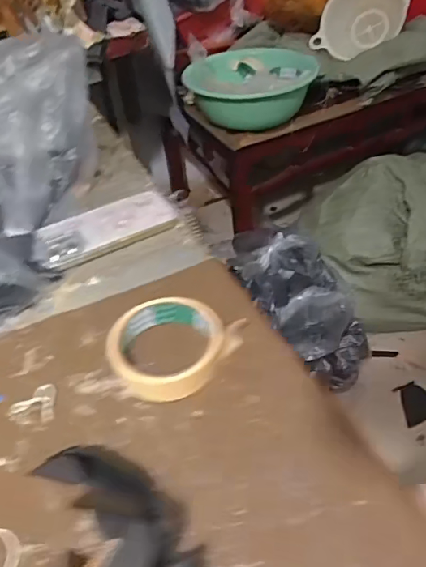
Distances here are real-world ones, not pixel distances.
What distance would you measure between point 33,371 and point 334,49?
4.475 feet

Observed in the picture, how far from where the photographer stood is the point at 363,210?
3.910 feet

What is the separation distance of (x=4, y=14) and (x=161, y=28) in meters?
0.408

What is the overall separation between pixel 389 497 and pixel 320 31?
54.14 inches

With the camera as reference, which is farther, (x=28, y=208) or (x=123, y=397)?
(x=28, y=208)

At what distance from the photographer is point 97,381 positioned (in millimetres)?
406

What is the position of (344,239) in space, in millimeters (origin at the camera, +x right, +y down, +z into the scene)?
(316, -107, 1186)

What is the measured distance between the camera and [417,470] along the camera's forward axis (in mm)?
1043

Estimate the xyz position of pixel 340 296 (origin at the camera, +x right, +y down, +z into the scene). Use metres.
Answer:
(0.294, 0.030, 1.141)

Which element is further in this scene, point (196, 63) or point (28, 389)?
point (196, 63)

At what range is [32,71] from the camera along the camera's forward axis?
1.858 ft

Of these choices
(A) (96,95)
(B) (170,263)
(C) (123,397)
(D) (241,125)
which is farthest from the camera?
(A) (96,95)

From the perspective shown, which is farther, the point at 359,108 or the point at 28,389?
the point at 359,108

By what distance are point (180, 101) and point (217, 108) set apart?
256mm

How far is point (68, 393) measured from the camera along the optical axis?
402 millimetres

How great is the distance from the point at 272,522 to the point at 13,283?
1.030 ft

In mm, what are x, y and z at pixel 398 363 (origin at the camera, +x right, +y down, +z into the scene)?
(463, 199, 1247)

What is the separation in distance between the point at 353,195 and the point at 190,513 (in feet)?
3.365

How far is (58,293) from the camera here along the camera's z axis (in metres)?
0.493

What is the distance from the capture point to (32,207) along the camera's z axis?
0.557m

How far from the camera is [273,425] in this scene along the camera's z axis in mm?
369

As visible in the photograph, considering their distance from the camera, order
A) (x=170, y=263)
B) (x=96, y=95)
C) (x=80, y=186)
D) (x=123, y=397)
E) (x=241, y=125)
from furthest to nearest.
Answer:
(x=96, y=95), (x=241, y=125), (x=80, y=186), (x=170, y=263), (x=123, y=397)

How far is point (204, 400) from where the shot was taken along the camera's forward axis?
0.388 meters
